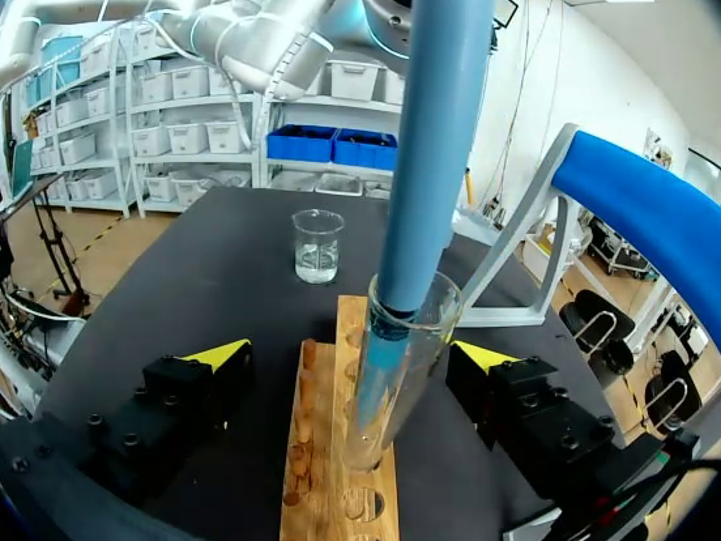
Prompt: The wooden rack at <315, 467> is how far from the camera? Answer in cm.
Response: 17 centimetres

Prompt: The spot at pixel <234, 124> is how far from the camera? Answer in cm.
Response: 148 centimetres

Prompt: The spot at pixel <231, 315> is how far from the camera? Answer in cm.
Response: 30 centimetres

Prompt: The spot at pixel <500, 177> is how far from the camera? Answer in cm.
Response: 223 centimetres

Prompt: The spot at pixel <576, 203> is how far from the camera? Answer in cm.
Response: 23 centimetres

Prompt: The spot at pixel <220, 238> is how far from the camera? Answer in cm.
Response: 43 centimetres

